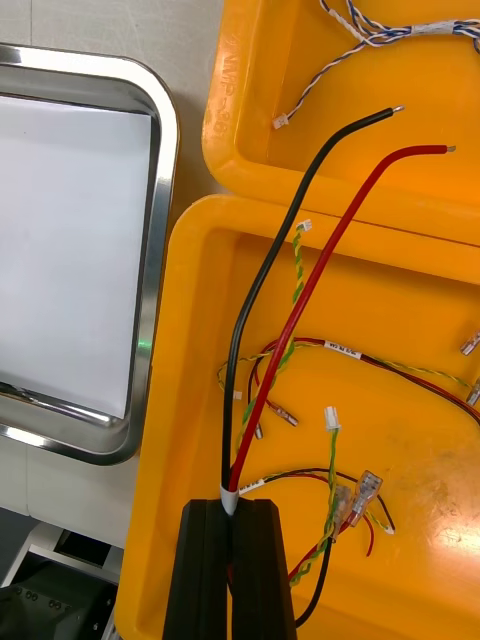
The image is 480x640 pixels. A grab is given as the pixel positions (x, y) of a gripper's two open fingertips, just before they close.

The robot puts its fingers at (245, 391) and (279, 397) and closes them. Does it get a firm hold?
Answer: No

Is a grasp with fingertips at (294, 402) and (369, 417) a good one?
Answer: Yes

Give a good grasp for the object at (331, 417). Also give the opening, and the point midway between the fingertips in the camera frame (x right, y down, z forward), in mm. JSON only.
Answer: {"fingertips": [[308, 408], [354, 411]], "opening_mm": 29, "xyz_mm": [64, 58, 254]}

